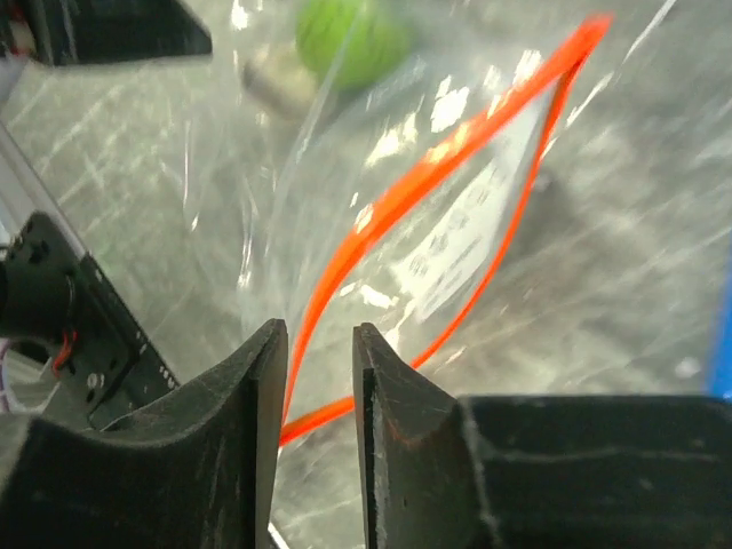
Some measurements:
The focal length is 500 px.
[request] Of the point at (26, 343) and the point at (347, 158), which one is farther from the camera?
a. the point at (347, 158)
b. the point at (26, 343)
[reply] b. the point at (26, 343)
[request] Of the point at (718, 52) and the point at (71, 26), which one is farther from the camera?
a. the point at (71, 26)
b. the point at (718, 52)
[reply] b. the point at (718, 52)
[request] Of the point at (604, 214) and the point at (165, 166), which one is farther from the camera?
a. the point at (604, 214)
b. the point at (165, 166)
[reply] b. the point at (165, 166)
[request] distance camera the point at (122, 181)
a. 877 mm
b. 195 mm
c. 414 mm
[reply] c. 414 mm
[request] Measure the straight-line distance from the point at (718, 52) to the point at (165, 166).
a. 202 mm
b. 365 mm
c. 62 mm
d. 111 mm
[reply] b. 365 mm
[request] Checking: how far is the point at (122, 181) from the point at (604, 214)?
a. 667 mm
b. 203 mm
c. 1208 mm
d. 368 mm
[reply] d. 368 mm
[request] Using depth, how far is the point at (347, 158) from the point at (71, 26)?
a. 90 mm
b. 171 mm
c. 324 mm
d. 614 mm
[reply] b. 171 mm
